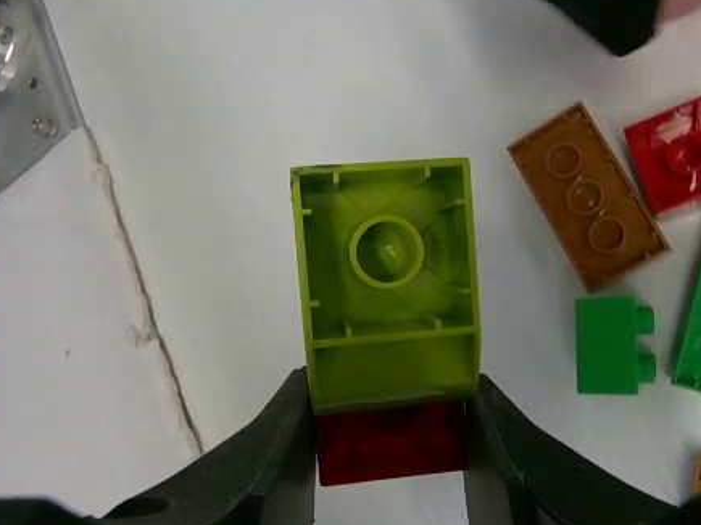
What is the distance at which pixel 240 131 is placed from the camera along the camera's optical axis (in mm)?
313

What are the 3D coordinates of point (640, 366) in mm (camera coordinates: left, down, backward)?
(-93, 33, -195)

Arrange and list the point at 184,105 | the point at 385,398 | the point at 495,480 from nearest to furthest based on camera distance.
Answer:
the point at 495,480 < the point at 385,398 < the point at 184,105

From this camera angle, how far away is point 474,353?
0.115 metres

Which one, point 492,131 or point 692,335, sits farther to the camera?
point 492,131

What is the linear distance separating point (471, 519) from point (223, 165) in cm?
23.1

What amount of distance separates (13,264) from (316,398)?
31.8cm

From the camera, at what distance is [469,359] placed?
0.118 m

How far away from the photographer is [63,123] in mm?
364

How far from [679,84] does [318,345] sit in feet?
0.599

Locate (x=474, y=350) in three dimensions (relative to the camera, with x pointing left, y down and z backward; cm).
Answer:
(-2.3, 1.6, -11.5)

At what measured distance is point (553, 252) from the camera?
0.236 m

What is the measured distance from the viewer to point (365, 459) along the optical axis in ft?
0.431

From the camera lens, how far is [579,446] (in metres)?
0.225

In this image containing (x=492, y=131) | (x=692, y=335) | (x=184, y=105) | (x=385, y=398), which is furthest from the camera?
(x=184, y=105)

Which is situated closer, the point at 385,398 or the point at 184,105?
the point at 385,398

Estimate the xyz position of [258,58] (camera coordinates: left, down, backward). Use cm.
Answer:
(4.3, -9.7, -31.3)

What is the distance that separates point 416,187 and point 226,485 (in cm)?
6.2

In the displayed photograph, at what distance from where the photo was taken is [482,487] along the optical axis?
10.9 cm

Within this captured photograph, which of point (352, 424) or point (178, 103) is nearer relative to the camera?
point (352, 424)

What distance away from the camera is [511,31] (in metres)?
0.253

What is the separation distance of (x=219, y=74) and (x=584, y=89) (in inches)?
6.96

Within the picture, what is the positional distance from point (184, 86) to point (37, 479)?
0.224 metres
